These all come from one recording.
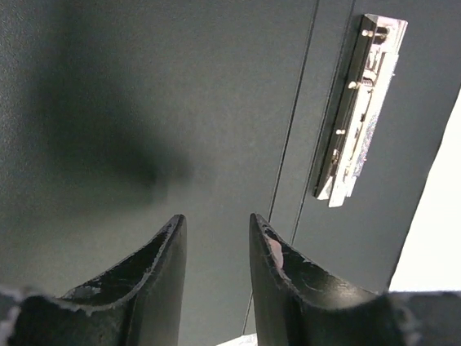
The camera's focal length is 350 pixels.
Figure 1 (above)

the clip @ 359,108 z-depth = 7.2 in
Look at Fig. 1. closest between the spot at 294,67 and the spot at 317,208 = the spot at 294,67
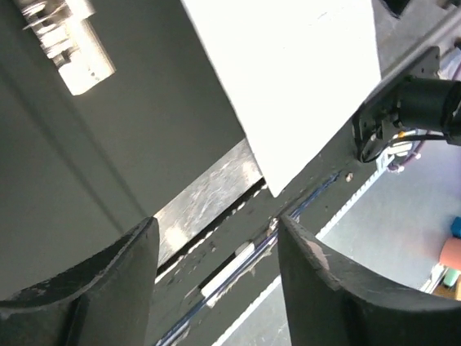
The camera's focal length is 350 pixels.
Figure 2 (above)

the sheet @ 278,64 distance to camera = 12.3 in
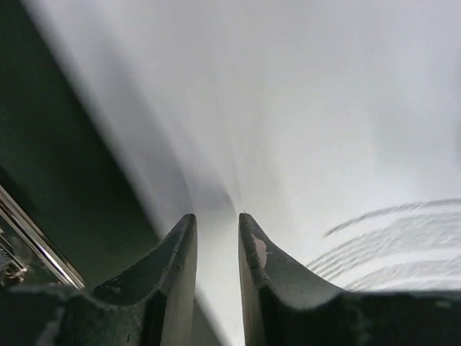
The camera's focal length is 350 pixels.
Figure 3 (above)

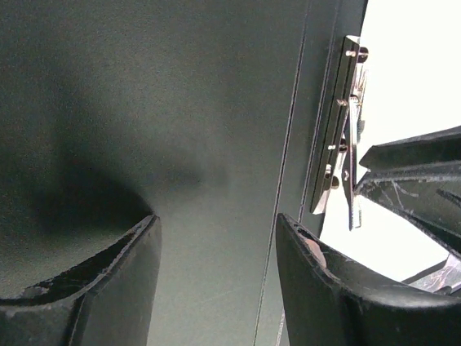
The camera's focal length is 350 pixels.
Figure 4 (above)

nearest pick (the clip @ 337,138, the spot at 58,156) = the spot at 58,156
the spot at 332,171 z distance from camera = 8.0 in
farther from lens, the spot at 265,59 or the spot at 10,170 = the spot at 265,59
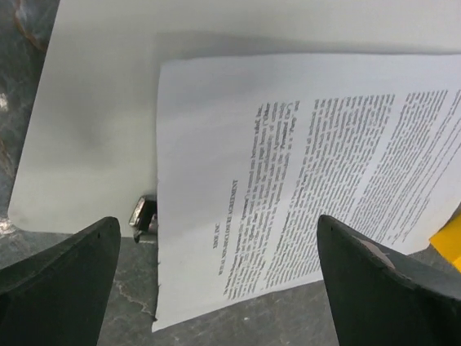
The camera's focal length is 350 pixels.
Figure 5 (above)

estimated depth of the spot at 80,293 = 4.1 in
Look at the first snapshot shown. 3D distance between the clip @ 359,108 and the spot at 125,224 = 5.1 in
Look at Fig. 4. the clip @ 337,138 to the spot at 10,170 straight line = 6.2 in
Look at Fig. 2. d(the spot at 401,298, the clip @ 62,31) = 8.2 in
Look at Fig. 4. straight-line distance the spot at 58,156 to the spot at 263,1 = 4.0 in
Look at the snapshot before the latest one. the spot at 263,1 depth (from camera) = 5.7 in
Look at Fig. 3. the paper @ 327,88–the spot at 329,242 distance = 3.1 in
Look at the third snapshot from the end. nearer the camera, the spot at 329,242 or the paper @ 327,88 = the paper @ 327,88
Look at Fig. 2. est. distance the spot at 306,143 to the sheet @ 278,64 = 3.7 in
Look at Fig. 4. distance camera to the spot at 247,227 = 7.2 in
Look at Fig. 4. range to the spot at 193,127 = 5.8 in
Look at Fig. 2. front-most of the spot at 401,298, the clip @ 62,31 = the spot at 401,298
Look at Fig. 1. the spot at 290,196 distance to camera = 7.9 in
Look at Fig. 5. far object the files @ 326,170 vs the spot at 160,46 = the files @ 326,170
